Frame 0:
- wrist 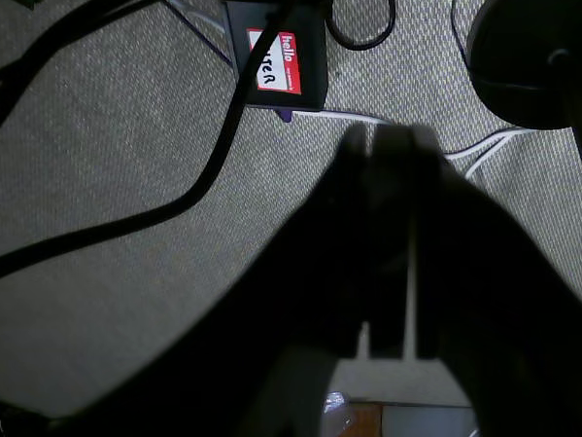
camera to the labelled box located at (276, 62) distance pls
Approximately 59.9 cm.
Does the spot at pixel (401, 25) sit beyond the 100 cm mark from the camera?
nope
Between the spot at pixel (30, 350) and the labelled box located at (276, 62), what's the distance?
I get 112.2 cm.
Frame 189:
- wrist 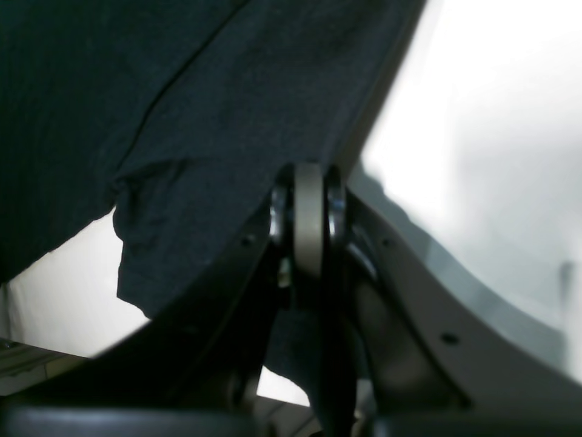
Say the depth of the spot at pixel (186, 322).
Close to 6.3 cm.
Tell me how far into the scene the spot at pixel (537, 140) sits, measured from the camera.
It's 8.8 cm away.
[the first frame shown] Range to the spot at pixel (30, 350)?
About 142.2 cm.
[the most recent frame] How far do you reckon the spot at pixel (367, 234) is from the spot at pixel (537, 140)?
About 5.6 cm, straight-line.
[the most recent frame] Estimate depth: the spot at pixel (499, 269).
Its depth is about 9.8 cm.
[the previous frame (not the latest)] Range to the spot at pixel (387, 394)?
Close to 143.6 cm.
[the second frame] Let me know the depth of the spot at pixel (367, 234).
The camera is 8.4 cm from the spot at pixel (367, 234).
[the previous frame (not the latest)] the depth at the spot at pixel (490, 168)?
That's 75.8 cm.
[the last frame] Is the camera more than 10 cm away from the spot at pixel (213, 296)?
nope
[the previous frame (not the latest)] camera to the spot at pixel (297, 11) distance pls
55.2 cm, roughly.
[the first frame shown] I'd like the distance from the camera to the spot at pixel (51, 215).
I'd say 102.9 cm.
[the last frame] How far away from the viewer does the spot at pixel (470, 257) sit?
The depth is 10.3 cm.
